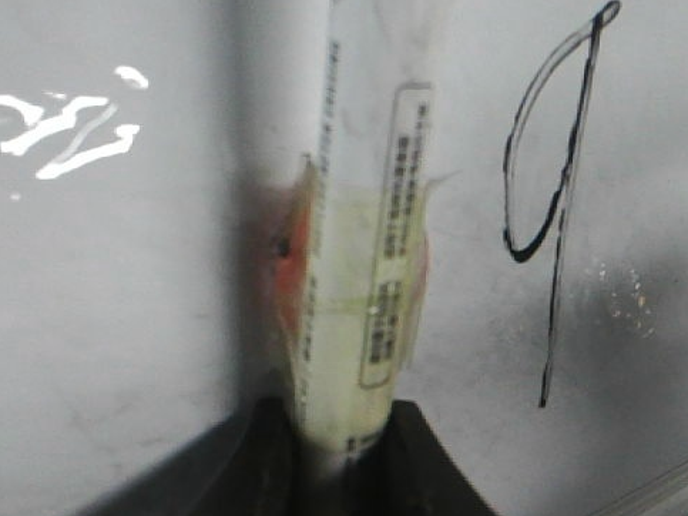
[request] Looking at this photo, what's the depth of point <641, 368>? A rough figure will do. Don't use digits.
[reply] Twenty-one centimetres
[request] What's the depth of the point @ <373, 197> in this frame? A rough figure will do. Don't use digits.
[reply] Nine centimetres
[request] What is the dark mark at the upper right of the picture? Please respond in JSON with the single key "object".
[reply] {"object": "hand-drawn looped black line"}
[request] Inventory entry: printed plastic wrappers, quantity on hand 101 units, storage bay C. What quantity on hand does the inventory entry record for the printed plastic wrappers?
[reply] 101 units
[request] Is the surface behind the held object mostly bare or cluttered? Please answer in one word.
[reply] Bare
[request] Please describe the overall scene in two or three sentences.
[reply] A pale, translucent item with printed black text is held upright at the bottom centre by dark gripper fingers, with something reddish visible behind it. The background is a greyish-white surface with bright reflections on the left and a looped black line on the right. The image is somewhat blurred, particularly around the held item.
